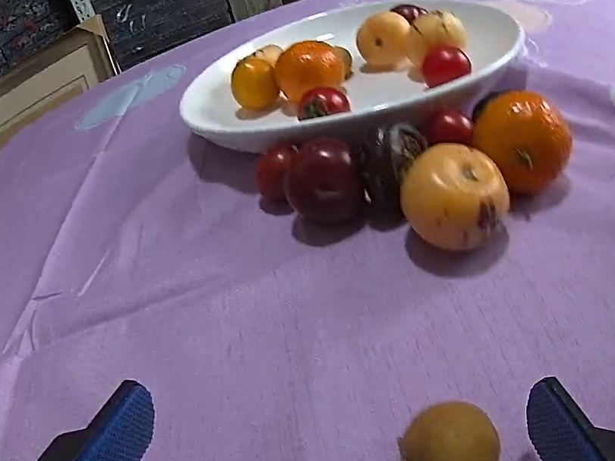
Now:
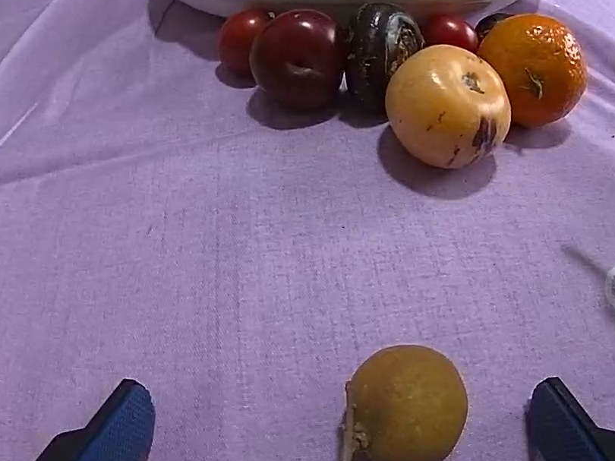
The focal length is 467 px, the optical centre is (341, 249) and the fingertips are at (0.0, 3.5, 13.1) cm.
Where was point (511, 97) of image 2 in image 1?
[506, 175]
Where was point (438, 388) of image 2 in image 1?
[469, 428]
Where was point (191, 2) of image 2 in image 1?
[225, 144]
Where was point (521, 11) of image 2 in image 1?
[509, 86]
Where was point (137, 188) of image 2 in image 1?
[212, 316]
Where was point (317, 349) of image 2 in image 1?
[379, 418]
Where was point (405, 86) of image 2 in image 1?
[413, 193]
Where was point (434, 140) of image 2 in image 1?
[446, 231]
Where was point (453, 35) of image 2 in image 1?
[451, 128]
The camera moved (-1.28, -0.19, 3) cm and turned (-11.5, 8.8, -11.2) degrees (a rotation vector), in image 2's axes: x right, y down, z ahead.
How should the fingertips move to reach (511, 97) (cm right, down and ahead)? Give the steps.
In image 1: (506, 175)
Lens distortion: large, but it has little effect on this depth
Without the rotation = (506, 175) rotated by (11.5, -8.8, 11.2) degrees = (455, 108)
Parallax in x = 455 - 511 = -56 px
Pixels from centre = 455 - 341 = 114 px
Depth = (focal length · move right - pixels from centre · move ahead) / parallax = (467 · (-1.28) - 114 · 3) / (-56) = (-597.76 - 342) / (-56) = -939.76 / (-56) = 16.8 cm
Right of the camera ≈ 6.7 cm
Down from the camera ≈ -6.0 cm
From the fingertips = (right, down, depth) - fingertips = (6.7, -6.0, 16.8) - (0.0, 3.5, 13.1) = (6.7, -9.5, 3.7) cm
Between the fingers? no
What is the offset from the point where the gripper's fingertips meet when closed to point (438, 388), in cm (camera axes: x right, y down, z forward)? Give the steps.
In image 1: (469, 428)
Lens distortion: large, but it has little effect on this depth
Without the rotation = (469, 428) rotated by (11.5, -8.8, 11.2) degrees = (365, 337)
Parallax in x = 365 - 438 = -73 px
Pixels from centre = 365 - 341 = 24 px
Depth = (focal length · move right - pixels from centre · move ahead) / parallax = (467 · (-1.28) - 24 · 3) / (-73) = (-597.76 - 72) / (-73) = -669.76 / (-73) = 9.2 cm
Right of the camera ≈ 2.0 cm
Down from the camera ≈ 2.9 cm
From the fingertips = (right, down, depth) - fingertips = (2.0, 2.9, 9.2) - (0.0, 3.5, 13.1) = (2.0, -0.6, -3.9) cm
Between the fingers? maybe
